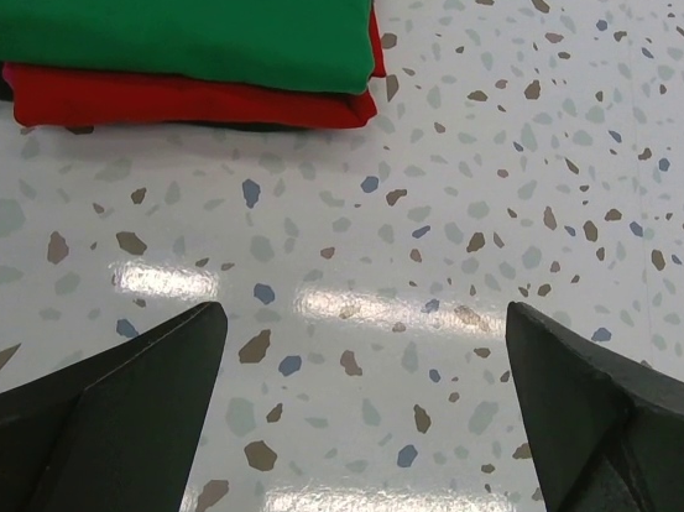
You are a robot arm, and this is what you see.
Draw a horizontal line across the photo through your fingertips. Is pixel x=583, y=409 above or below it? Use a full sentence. Pixel x=583, y=409 appears below the fingertips in the photo.
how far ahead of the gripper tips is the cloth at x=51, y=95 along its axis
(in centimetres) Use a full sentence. In the pointing direction, the distance still to close between the jaws and the cloth at x=51, y=95 is 16.2cm.
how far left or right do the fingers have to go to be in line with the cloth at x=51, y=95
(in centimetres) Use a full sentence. Laterally, the cloth at x=51, y=95 lies away from the gripper tips by 18.6cm to the left.
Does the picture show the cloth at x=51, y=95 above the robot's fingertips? Yes.
